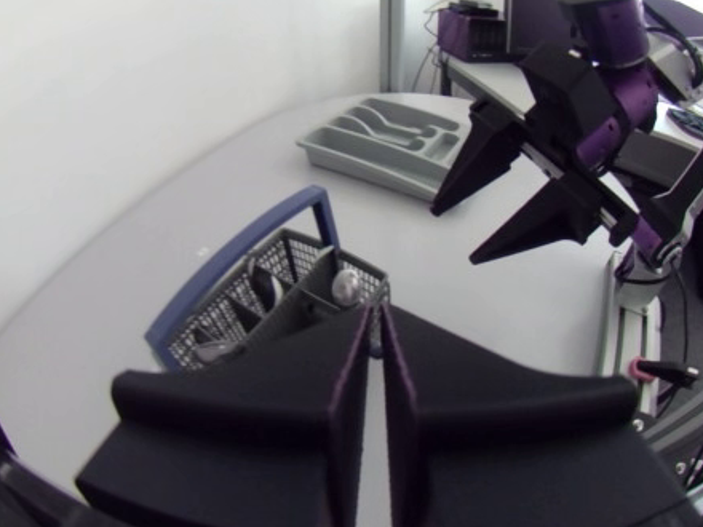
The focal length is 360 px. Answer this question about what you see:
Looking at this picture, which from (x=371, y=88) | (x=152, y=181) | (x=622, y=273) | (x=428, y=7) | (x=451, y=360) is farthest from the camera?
(x=428, y=7)

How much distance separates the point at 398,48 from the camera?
921 mm

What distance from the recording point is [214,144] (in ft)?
2.732

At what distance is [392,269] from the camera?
1.752 ft

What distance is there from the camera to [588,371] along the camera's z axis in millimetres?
386

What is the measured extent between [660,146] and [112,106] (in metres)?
2.695

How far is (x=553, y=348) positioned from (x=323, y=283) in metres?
0.311

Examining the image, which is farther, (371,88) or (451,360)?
(371,88)

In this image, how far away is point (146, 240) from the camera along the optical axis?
2.006 ft

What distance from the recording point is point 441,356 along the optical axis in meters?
0.063

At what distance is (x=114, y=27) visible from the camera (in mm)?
469

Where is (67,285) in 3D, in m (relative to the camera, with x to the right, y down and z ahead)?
(-0.545, 0.056, 0.539)

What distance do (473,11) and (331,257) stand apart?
132.0 centimetres

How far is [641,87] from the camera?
0.576ft

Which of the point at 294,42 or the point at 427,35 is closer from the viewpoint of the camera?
the point at 294,42

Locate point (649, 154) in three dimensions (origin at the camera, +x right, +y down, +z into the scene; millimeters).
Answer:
(1938, -671, 1690)

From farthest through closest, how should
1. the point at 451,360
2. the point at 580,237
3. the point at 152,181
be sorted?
the point at 152,181 → the point at 580,237 → the point at 451,360

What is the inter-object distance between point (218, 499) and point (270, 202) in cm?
66.2

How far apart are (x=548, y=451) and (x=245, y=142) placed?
90.7 cm

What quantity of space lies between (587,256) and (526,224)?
1.392 feet

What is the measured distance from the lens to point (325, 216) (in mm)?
350

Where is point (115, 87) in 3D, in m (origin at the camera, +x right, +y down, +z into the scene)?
(-0.474, -0.330, 0.540)

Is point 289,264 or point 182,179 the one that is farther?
point 182,179
